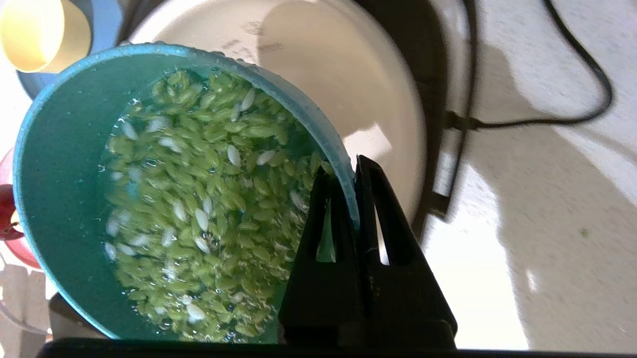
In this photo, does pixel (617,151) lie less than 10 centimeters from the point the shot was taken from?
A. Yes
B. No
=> B
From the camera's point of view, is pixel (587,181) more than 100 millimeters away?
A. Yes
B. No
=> A
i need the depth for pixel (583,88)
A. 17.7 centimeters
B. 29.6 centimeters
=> B
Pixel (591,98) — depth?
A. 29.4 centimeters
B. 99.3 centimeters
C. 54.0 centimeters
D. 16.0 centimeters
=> A
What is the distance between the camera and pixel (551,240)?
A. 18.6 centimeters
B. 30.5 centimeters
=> B
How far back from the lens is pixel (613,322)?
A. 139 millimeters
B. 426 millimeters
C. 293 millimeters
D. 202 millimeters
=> C
